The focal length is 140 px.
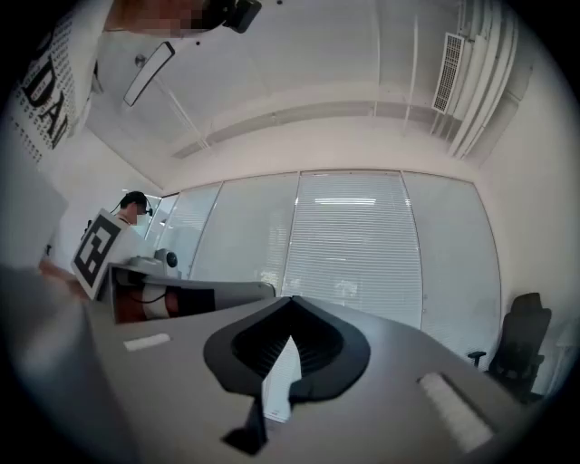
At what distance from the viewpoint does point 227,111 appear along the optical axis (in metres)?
1.453

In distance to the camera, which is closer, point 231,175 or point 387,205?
point 387,205

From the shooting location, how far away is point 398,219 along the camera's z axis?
96.4 cm

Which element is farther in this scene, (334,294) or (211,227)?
(211,227)

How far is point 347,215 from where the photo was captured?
107.0 cm

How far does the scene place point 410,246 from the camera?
87.0cm

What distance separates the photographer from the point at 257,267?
1.057 metres

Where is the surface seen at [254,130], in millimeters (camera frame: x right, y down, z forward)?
(-585, -1569, 1858)

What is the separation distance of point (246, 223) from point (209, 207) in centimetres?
59.1

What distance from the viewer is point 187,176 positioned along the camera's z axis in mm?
1842

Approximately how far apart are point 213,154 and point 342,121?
2.004 meters

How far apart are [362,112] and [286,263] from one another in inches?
87.73

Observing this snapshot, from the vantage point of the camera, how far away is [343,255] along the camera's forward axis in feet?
3.153

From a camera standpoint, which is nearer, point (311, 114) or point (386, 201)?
point (386, 201)

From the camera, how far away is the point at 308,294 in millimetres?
899

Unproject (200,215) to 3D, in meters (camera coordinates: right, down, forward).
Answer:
(-1.056, -0.170, 1.428)

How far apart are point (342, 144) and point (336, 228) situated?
1.046 meters

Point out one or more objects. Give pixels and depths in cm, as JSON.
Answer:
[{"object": "blinds", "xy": [352, 244], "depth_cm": 97.6}]
